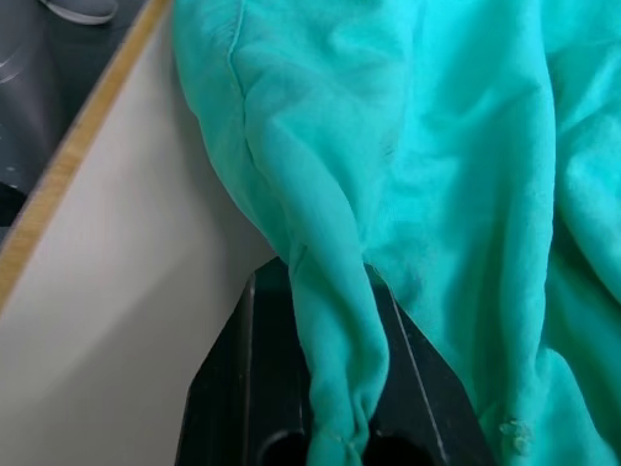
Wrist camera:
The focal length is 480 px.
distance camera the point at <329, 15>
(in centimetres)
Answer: 11.0cm.
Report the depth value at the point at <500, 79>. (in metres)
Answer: 0.116m.
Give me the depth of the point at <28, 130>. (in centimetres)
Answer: About 32.9cm.
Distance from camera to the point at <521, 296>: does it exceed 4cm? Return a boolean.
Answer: true
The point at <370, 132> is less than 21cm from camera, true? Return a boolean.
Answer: true
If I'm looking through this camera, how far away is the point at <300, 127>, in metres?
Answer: It's 0.081m away.
